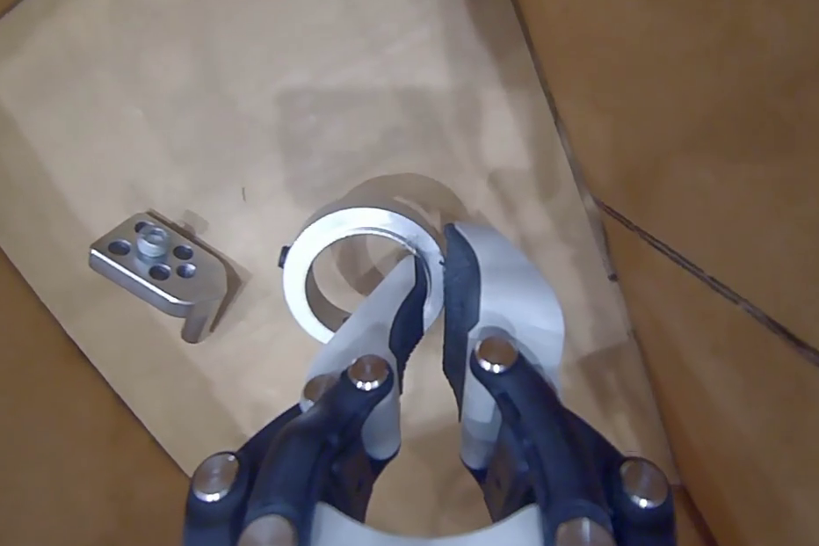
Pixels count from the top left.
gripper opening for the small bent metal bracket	26 millimeters.
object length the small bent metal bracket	44 millimeters.
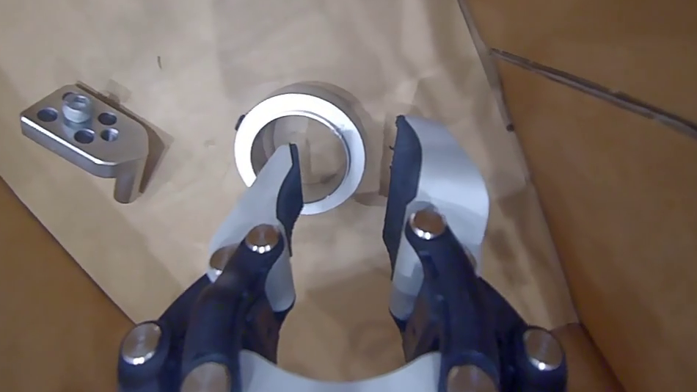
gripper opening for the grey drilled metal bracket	26 millimeters.
